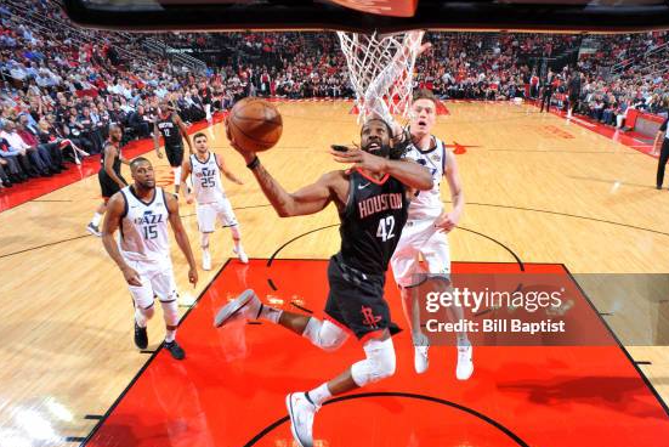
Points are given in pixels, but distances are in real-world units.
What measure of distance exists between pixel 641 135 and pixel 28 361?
17379mm

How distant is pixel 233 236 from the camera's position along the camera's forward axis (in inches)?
236

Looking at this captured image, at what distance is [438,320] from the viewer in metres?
4.84

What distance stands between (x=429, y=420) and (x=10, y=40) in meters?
18.3

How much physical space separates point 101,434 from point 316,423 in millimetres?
1550

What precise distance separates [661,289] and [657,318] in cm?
78

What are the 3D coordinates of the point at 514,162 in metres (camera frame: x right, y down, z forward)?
(4.46, -1.52, 11.62)

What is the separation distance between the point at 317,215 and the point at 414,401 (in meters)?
4.84

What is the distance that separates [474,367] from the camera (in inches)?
161

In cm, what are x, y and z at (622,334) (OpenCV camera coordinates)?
(280, 108, 452)

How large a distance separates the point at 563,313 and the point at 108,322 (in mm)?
4733

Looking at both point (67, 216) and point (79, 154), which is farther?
point (79, 154)

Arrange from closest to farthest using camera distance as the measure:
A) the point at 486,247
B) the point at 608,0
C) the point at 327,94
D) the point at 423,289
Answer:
the point at 608,0 → the point at 423,289 → the point at 486,247 → the point at 327,94

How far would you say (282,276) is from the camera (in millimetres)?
5804

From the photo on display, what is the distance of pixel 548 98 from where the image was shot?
20.3 meters

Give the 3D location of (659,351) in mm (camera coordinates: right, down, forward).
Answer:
(3018, 1188, 4300)

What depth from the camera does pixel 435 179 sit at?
421 centimetres

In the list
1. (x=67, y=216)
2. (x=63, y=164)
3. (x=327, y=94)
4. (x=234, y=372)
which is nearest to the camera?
(x=234, y=372)

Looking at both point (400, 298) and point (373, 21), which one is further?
point (400, 298)

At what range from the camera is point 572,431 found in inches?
133

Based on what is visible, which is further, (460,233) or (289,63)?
(289,63)

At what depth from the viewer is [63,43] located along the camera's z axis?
1840 centimetres

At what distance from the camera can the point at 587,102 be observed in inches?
769
